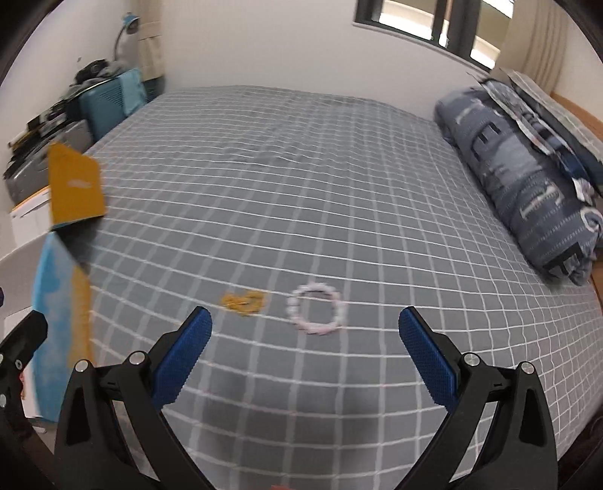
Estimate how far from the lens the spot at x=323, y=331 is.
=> ~25.5 cm
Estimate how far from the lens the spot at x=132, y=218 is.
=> ~34.3 cm
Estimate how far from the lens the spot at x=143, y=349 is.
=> ~20.3 cm
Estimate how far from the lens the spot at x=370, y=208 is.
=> ~45.2 cm
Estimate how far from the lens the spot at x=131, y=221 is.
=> ~33.7 cm
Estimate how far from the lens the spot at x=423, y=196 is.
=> ~51.7 cm
